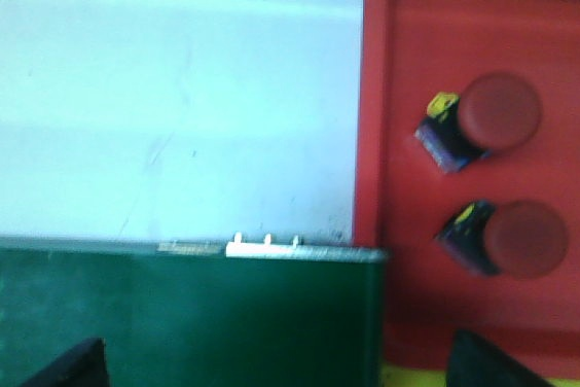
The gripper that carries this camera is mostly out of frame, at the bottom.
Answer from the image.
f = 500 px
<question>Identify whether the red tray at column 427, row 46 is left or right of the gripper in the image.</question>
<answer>Right</answer>
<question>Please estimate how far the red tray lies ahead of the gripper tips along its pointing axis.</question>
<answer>~23.4 centimeters</answer>
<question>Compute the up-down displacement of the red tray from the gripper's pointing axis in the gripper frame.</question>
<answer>Up: 6.9 centimeters</answer>
